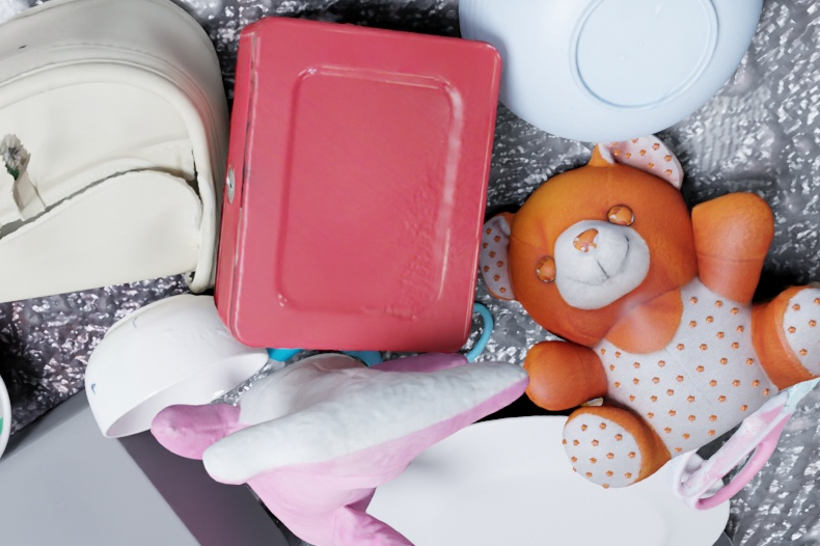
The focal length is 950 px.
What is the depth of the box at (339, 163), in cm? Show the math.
Edge pixels: (352, 25), (352, 350)
True size ~ 16.4 cm
Size in pixels = 350 - 25 = 325 px
Distance from the camera = focal length * true size / size in pixels = 950 * 16.4 / 325 = 47.9 cm
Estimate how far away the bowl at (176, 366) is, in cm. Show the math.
Edge pixels: (98, 427), (267, 353)
True size ~ 10.6 cm
Size in pixels = sqrt((267 - 98)**2 + (427 - 353)**2) = 184 px
Distance from the camera = focal length * true size / size in pixels = 950 * 10.6 / 184 = 54.7 cm
